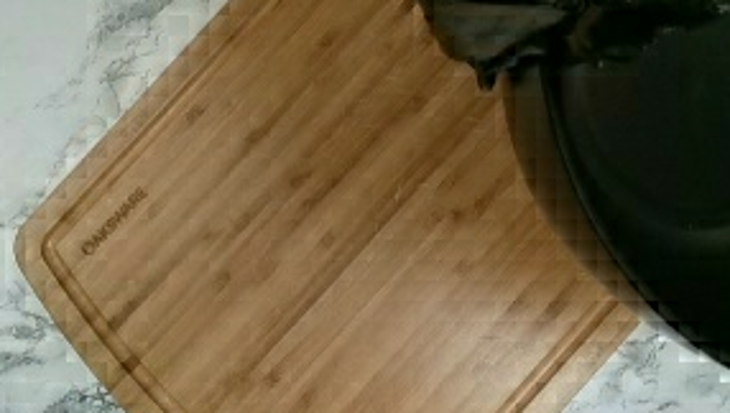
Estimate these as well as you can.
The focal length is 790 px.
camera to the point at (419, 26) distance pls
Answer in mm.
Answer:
About 456 millimetres.
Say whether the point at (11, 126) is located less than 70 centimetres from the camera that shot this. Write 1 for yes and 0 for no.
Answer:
1
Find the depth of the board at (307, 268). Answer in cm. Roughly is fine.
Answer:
About 44 centimetres.
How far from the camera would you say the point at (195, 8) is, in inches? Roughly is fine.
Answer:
About 19 inches.
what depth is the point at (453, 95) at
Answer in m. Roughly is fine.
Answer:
About 0.45 metres.
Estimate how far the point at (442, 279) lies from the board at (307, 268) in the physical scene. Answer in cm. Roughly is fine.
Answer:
About 8 centimetres.
